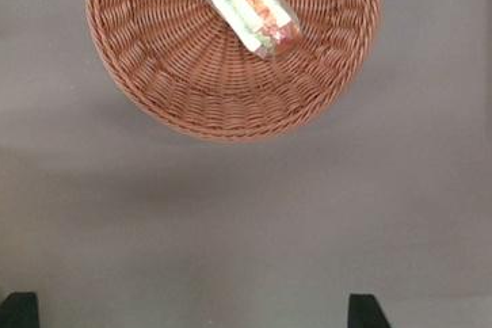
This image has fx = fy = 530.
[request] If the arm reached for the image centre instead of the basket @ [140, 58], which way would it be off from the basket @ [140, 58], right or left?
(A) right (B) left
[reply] (A)
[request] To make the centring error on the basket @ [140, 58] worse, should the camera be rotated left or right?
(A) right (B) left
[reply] (A)
